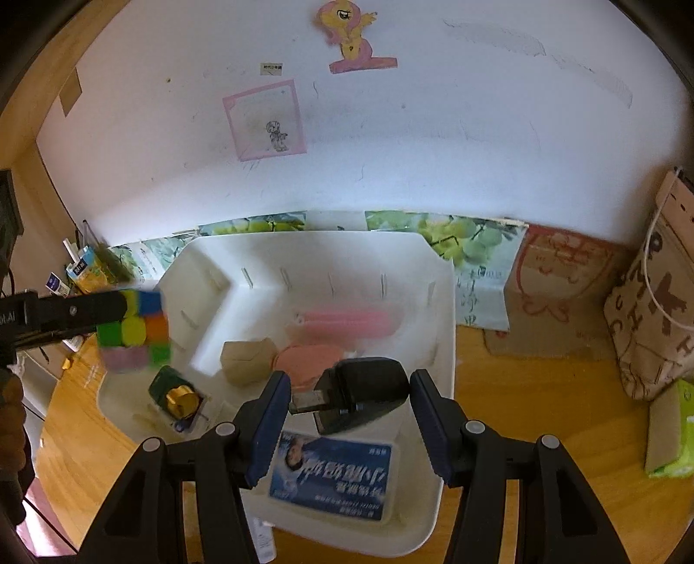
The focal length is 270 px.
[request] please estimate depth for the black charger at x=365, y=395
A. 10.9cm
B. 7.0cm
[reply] A.
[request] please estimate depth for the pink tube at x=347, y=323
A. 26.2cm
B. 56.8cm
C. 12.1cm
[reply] A.
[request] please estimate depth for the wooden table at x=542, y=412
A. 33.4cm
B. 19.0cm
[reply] B.
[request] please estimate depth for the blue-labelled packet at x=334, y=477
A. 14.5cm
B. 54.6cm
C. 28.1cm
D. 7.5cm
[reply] A.
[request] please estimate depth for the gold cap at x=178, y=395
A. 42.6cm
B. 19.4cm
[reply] B.
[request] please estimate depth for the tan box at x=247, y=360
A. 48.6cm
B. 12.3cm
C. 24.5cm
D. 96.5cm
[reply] C.
